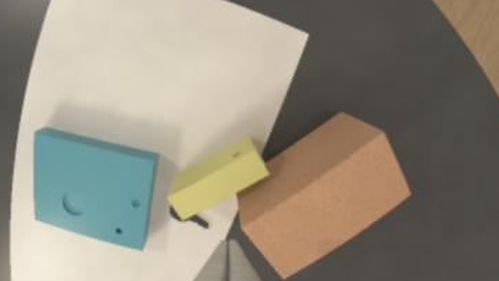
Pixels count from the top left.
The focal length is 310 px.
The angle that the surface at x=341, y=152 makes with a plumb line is 1°.
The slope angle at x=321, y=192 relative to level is 0°.
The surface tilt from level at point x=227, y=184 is 0°.
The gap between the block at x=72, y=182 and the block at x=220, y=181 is 1.6 cm.
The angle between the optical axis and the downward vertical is 16°.
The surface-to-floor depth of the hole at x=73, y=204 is 0.3 cm.
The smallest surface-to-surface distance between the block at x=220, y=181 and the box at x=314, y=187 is 0.8 cm.
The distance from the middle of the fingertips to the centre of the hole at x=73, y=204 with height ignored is 13.8 cm.
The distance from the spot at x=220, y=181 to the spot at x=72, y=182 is 12.9 cm.
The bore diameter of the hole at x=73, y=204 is 2.3 cm.
